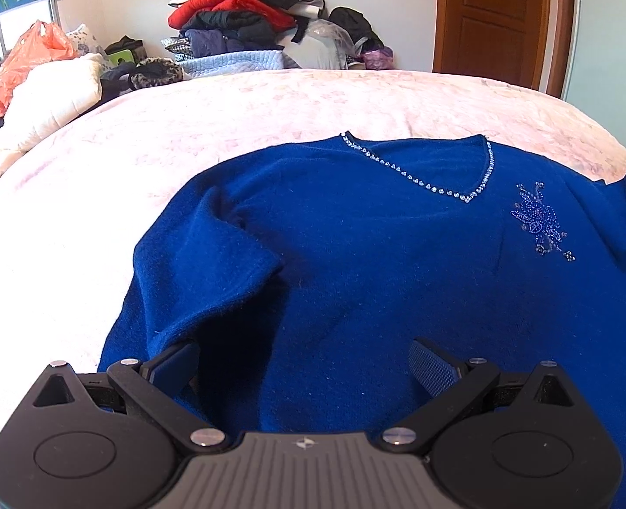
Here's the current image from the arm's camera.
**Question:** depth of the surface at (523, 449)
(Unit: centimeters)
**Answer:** 4.6 cm

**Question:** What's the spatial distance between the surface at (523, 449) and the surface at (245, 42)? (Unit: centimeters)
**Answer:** 181.8 cm

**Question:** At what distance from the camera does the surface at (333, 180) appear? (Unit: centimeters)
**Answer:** 30.0 cm

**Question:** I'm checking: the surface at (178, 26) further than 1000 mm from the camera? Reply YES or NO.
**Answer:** YES

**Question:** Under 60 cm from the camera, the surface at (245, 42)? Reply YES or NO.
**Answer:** NO

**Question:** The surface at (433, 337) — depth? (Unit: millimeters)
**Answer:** 179 mm

